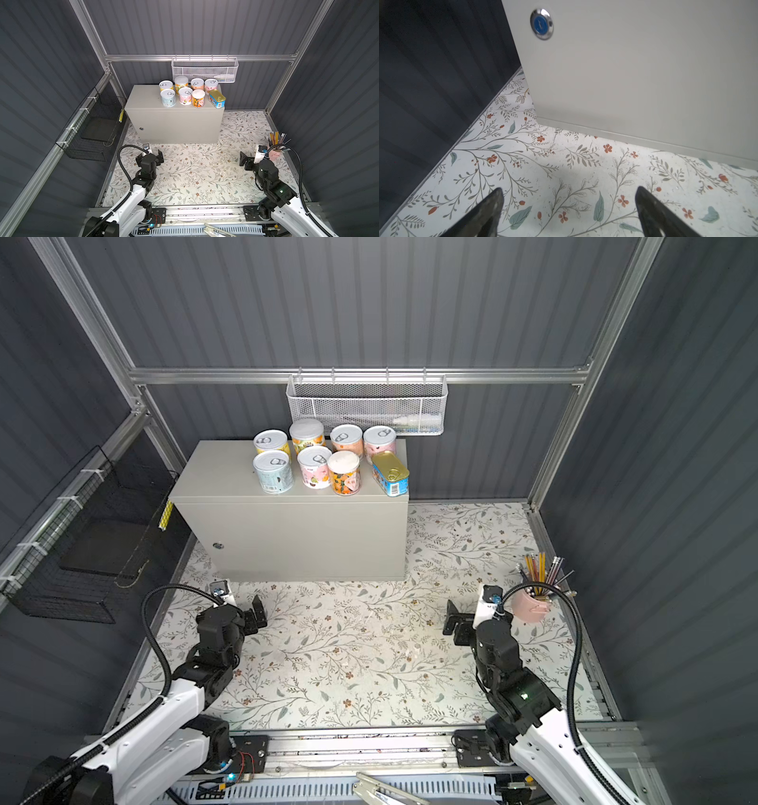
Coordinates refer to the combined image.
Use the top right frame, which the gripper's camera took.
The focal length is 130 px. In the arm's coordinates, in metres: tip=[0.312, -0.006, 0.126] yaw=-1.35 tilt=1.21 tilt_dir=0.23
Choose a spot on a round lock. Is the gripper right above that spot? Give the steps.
Round lock: pixel (542, 23)
Where the gripper would land: (570, 221)
Gap right in the image ≈ -0.024 m
Gap up in the image ≈ 0.140 m
Image right, in the arm's axes = (cos(yaw), sin(yaw)) = (cos(-1.35), sin(-1.35)) = (0.219, -0.976)
Image up, in the arm's axes = (-sin(yaw), cos(yaw)) = (0.976, 0.219)
Move = gap right × image right + gap up × image up = -0.024 × (0.219, -0.976) + 0.140 × (0.976, 0.219) = (0.131, 0.054) m
Goal = tip + move = (0.312, -0.006) + (0.131, 0.054) = (0.443, 0.048) m
Length of the move = √(0.131² + 0.054²) = 0.142 m
Lined up (within 0.02 m)? 0.142 ≥ 0.02, so no
